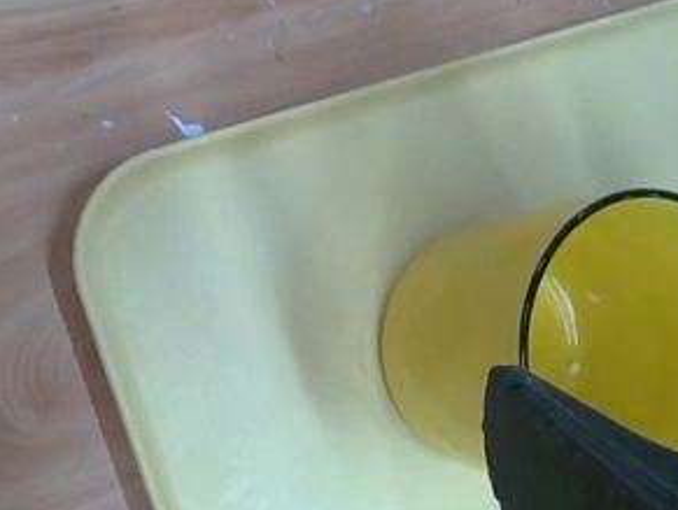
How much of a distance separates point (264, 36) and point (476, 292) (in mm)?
114

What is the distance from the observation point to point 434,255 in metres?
0.310

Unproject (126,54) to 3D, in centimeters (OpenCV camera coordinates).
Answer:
(-6.8, -6.4, 28.6)

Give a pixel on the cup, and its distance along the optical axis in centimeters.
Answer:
(616,334), 31.6 centimeters

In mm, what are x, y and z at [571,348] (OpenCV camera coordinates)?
(80, 32, 327)

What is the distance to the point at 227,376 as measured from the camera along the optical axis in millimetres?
289

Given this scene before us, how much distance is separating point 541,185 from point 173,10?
15.0 cm

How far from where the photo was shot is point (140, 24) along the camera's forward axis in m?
0.289

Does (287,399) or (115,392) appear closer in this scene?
(115,392)

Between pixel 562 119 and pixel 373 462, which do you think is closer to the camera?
pixel 373 462

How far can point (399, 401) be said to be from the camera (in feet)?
1.017

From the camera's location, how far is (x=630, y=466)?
100mm

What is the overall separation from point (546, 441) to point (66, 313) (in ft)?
0.614

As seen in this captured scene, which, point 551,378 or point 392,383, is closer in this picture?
point 392,383

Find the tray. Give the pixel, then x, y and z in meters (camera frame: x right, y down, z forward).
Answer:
[243,392], at (-0.031, 0.044, 0.291)

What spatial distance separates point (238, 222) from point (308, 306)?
37 mm

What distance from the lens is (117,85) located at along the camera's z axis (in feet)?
0.931

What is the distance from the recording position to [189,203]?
288mm

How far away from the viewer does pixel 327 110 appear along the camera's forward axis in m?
0.309
